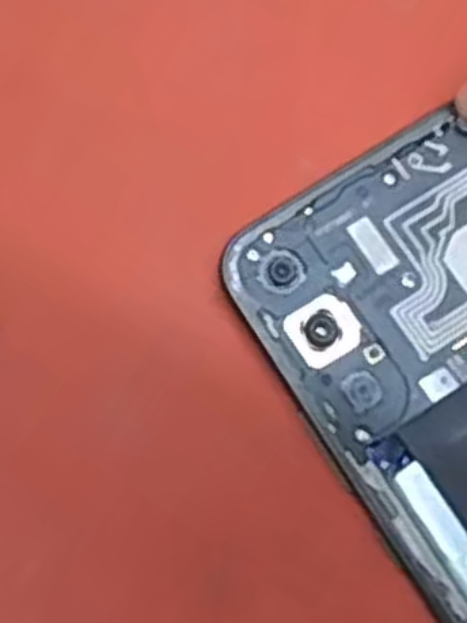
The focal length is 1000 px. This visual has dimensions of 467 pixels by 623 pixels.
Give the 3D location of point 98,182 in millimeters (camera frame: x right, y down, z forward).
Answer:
(-31, -30, 226)

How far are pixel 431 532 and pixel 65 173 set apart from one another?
0.356 ft

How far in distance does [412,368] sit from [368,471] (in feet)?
0.076

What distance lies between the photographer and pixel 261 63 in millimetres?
235

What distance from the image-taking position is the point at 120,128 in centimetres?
22.7

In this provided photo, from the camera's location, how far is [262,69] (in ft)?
0.772

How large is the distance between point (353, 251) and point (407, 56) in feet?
0.186

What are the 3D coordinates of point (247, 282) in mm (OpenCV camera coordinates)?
(3, -6, 217)

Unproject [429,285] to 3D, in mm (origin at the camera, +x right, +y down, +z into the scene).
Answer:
(42, -6, 218)

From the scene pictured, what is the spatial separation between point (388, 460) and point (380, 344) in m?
0.024

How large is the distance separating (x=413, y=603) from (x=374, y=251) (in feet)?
0.232

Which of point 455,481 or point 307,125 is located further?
point 307,125

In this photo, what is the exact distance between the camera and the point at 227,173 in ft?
0.755

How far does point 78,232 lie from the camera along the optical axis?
224 millimetres

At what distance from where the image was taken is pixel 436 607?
0.208 meters

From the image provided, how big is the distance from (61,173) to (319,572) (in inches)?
4.00

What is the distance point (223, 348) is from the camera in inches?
8.80

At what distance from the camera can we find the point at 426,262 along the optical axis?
0.219 metres

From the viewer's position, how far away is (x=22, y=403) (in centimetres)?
21.7
